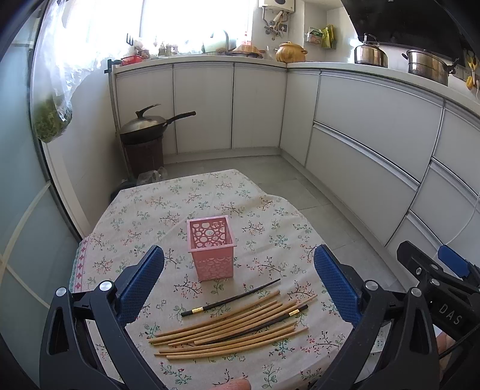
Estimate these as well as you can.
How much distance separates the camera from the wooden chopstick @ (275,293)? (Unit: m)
0.31 meters

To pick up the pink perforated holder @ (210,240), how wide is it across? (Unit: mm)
75 millimeters

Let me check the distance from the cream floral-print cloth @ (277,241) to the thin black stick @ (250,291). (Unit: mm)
149 millimeters

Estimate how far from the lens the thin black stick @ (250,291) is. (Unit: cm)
31 centimeters

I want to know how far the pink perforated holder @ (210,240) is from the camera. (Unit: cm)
35 centimeters

